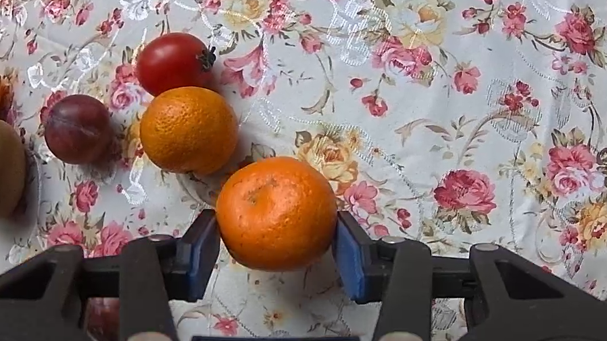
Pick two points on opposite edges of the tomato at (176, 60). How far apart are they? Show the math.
Real size ≈ 3.8 cm
Opposite edges: (135, 71), (215, 51)
Apparent size = √((215 - 135)² + (71 - 51)²) = 82 px
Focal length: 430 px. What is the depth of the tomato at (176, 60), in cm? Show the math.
Distance from the camera = focal length · real size / apparent size = 430 · 3.8 / 82 = 19.9 cm
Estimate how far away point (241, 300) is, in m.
0.18
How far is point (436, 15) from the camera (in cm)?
18.9
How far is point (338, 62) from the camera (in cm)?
19.4
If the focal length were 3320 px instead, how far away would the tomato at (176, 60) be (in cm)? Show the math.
Distance from the camera = focal length · real size / apparent size = 3320 · 3.8 / 82 = 153.9 cm
